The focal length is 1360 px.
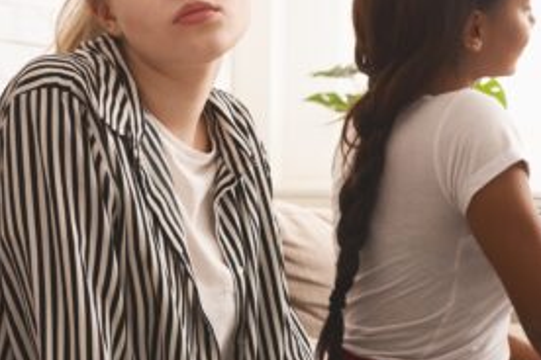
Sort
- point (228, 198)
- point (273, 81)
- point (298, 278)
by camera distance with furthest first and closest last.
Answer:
point (273, 81) > point (298, 278) > point (228, 198)

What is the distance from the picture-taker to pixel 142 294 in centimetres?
133

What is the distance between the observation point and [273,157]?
4.12 metres

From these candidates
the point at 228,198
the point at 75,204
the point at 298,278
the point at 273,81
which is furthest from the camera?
the point at 273,81

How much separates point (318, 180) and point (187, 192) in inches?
103

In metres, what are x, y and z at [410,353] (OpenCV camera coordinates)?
(0.17, 0.21, 1.61)

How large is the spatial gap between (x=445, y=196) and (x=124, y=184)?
16.3 inches

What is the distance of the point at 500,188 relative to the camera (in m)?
1.50

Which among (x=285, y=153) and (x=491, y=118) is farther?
(x=285, y=153)

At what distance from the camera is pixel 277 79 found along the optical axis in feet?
13.5

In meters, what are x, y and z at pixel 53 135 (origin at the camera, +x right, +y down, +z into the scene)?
(-0.20, -0.04, 1.29)

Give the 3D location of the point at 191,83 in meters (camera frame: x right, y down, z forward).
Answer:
(-0.09, -0.11, 1.50)

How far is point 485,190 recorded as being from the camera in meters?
1.50

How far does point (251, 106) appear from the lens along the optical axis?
4.10 m

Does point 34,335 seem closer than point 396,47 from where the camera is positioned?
Yes

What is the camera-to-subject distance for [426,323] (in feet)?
5.26

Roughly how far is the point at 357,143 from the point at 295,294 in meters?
0.61

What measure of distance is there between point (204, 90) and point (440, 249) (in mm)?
331

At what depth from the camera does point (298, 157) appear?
13.6ft

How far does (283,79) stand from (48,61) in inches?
110

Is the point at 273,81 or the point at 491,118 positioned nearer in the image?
the point at 491,118

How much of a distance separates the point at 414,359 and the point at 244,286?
257 mm

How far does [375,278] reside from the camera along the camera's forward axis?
164 centimetres
